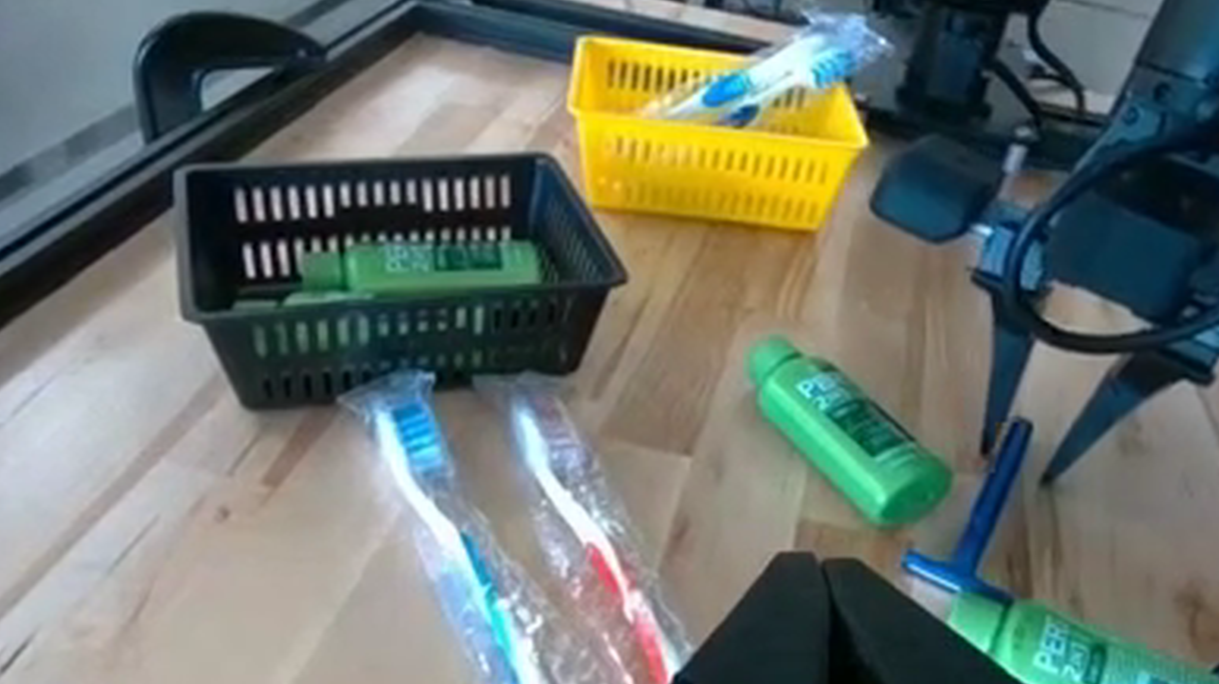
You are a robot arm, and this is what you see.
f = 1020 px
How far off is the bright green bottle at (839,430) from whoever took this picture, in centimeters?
Its depth is about 39.1 centimeters.
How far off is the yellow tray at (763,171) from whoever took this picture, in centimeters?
Its depth is about 52.6 centimeters.
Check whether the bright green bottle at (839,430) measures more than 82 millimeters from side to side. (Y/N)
N.
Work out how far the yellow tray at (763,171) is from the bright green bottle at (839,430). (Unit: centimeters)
About 19.2 centimeters apart.
